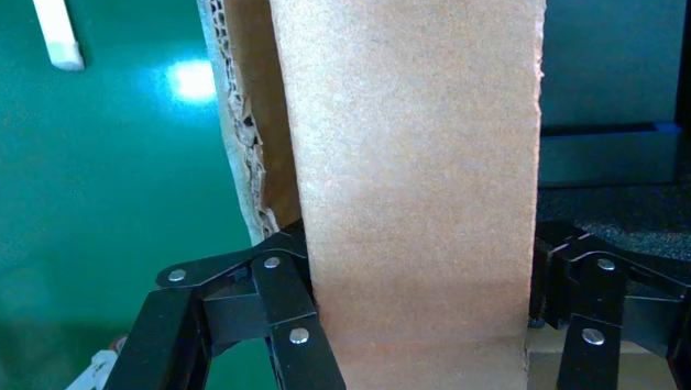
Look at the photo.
Q1. From this vantage point, how far off is the small box @ <415, 159>?
A1. 10.5 cm.

Q2. From this vantage point, how far off is the spot at pixel <363, 59>?
A2. 9.9 cm.

Q3. From this vantage point, how far off is the spot at pixel <501, 268>?
A3. 11.3 cm.

Q4. From this vantage point, how far off is the spot at pixel <183, 297>?
A4. 11.2 cm.

Q5. From this vantage point, how far off is the spot at pixel <467, 360>?
A5. 12.3 cm.

